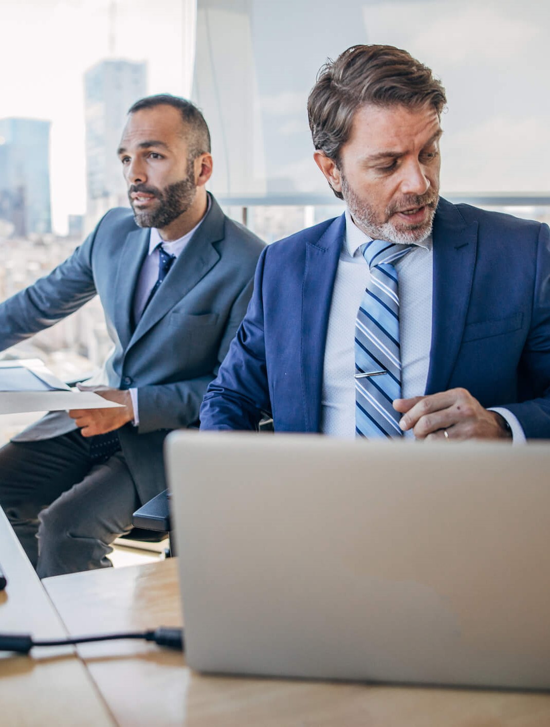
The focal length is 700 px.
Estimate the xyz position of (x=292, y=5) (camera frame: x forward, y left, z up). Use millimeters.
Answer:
(2402, -61, 1229)

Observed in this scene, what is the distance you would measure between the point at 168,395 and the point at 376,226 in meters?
0.79

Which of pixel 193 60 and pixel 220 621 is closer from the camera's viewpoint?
pixel 220 621

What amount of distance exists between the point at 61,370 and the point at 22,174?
87 cm

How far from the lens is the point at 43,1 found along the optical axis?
2713 millimetres

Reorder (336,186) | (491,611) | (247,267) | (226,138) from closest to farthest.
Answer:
(491,611), (336,186), (247,267), (226,138)

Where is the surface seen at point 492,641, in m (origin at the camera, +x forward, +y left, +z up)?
(0.64, -0.20, -0.25)

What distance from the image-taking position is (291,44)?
7.97ft

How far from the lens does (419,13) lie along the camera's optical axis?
7.23 ft

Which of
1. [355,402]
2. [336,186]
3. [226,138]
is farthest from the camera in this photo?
[226,138]

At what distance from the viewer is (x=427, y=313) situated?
1480 millimetres

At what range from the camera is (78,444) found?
2162 millimetres

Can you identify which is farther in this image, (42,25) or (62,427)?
(42,25)

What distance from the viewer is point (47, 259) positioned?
295 cm

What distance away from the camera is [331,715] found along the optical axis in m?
0.66

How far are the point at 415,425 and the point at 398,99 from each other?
715 mm

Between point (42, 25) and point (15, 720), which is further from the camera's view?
point (42, 25)

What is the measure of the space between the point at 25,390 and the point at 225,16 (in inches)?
68.4

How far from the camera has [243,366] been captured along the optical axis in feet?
5.43

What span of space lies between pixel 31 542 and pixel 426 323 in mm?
1360

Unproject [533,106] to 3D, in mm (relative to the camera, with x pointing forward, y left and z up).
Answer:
(2189, -809, 803)

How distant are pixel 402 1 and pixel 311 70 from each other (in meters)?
0.37

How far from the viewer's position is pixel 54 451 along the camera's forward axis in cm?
213
